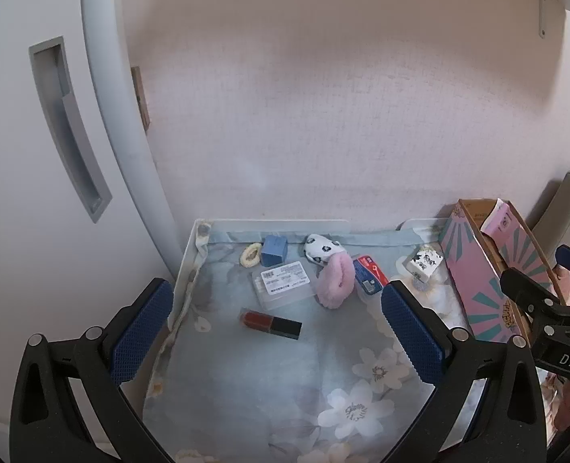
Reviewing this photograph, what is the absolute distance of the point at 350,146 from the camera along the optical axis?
340 millimetres

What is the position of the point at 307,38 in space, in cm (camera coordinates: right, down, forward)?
(2.9, -22.8, 22.5)

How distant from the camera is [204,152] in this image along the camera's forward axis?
0.33 meters

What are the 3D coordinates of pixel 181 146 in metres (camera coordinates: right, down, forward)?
(-0.150, -0.123, 0.320)

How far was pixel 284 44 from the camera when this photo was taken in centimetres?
22.9

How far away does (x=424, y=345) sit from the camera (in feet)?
0.22

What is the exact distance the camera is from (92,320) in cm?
21.5

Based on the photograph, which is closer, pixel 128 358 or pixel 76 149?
pixel 128 358

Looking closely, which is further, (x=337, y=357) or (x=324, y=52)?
(x=337, y=357)

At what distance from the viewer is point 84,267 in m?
0.21

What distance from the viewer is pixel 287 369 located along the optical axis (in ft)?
1.08

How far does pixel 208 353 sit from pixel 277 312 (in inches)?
5.30

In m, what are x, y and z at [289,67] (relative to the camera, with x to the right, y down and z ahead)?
(0.008, -0.200, 0.252)

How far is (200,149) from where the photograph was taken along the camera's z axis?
328 mm

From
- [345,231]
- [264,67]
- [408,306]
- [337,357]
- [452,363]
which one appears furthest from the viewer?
[345,231]

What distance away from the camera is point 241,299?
41.7 centimetres

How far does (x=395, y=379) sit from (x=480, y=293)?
20.2cm

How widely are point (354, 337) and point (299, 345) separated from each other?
0.09 m

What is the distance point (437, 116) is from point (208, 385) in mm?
538

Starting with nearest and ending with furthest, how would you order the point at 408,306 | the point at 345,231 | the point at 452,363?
the point at 452,363
the point at 408,306
the point at 345,231

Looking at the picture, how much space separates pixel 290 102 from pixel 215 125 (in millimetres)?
104

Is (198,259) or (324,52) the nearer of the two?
(324,52)

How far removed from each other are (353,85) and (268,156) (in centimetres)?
15.9
